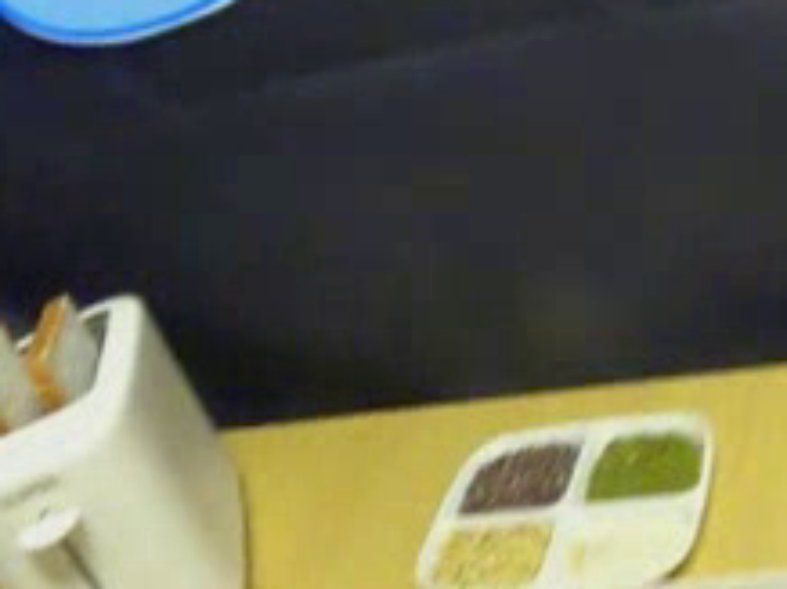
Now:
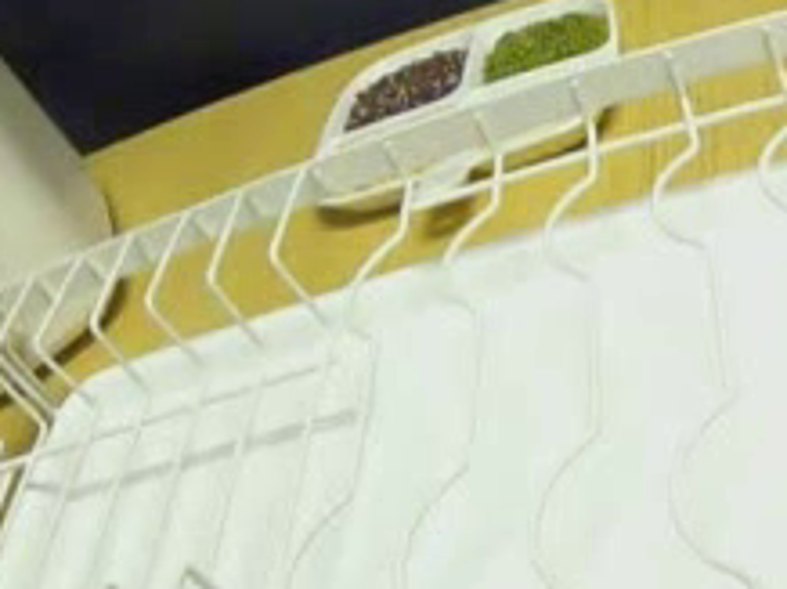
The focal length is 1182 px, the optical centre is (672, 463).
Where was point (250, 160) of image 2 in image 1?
[375, 509]
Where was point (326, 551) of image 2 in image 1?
out of view
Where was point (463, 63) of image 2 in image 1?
[573, 464]
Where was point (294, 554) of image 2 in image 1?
out of view
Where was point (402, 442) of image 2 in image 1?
out of view
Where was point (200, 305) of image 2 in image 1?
out of view
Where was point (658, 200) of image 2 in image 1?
out of view
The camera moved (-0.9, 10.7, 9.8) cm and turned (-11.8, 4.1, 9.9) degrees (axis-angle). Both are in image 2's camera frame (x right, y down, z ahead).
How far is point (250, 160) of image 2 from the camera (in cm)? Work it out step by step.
Same point in image 1: (375, 509)
Lens distortion: too large to triangulate
Depth by eye ≈ 61.1 cm
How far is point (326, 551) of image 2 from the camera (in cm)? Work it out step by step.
Same point in image 1: out of view, so can't triangulate
Depth by eye ≈ 36.0 cm
